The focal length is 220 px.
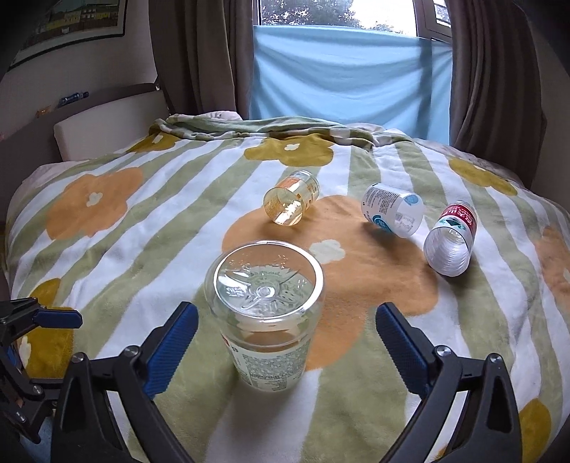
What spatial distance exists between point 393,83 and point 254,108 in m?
0.769

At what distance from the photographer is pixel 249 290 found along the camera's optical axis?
104mm

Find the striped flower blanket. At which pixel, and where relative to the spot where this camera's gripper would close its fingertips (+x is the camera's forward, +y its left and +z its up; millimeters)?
[143,249], offset (154, 217, 27)

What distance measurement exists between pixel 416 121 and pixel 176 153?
44.44 inches

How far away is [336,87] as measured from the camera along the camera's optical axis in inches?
34.80

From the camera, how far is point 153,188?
44.3cm

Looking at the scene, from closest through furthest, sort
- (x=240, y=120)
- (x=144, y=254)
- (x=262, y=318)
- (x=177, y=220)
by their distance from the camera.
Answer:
(x=262, y=318)
(x=144, y=254)
(x=177, y=220)
(x=240, y=120)

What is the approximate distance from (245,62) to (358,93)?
587mm

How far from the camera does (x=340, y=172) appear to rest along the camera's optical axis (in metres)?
0.456

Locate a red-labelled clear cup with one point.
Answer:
(451, 239)

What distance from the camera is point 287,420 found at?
122mm

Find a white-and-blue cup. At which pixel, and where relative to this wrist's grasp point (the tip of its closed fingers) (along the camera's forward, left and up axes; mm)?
(394, 210), offset (112, -131, 77)

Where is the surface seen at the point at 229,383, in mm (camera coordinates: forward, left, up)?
(149, 46, -114)

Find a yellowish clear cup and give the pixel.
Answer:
(290, 203)

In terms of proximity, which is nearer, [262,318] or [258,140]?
[262,318]

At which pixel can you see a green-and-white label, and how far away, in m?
(272, 367), 0.113 m

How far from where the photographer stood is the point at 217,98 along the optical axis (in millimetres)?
872

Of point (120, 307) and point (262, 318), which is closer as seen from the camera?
point (262, 318)

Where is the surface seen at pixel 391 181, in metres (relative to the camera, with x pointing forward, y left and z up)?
(0.409, -0.223, 0.130)

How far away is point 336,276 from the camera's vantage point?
9.24 inches

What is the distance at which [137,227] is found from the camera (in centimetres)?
32.7

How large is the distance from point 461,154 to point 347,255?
85.6 centimetres
